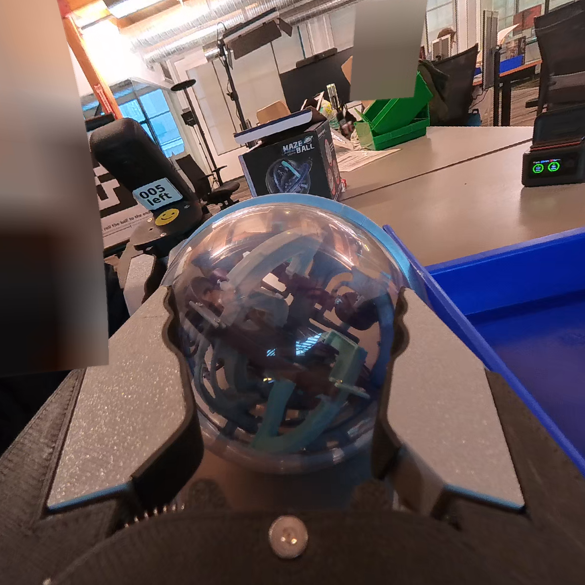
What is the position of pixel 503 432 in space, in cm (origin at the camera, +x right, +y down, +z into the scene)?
(4.6, 3.1, 7.0)

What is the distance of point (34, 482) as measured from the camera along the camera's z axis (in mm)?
57

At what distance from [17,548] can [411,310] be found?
0.370 ft

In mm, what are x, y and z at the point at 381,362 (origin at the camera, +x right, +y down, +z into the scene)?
(38, 31, 137)

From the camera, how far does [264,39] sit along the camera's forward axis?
1595mm

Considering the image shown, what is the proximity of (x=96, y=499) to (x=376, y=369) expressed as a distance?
109 mm

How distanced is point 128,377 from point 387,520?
6.8 cm

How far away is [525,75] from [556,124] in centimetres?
454.8

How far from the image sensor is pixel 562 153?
0.469 meters

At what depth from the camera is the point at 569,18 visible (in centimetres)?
208.8

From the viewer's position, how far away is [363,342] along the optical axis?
0.136 metres

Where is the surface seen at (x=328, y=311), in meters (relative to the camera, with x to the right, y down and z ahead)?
(0.015, 0.009, 0.135)

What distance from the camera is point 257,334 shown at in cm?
13.4

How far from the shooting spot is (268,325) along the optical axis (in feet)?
0.440

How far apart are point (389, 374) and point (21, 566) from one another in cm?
8.1

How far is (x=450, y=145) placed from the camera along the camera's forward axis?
0.943m

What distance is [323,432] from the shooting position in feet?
0.450

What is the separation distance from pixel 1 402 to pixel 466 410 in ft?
1.319
